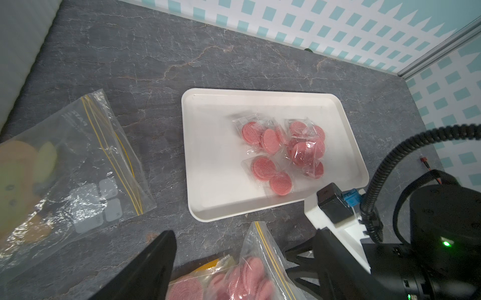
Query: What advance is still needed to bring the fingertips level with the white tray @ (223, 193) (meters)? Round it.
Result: 0.16 meters
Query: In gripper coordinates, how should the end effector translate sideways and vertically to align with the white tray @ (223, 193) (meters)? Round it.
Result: left: 0.03 meters, down: 0.11 meters
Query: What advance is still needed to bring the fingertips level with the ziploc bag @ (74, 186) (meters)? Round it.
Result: 0.13 meters
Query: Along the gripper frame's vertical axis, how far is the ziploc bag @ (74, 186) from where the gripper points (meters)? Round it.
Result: down: 0.07 meters
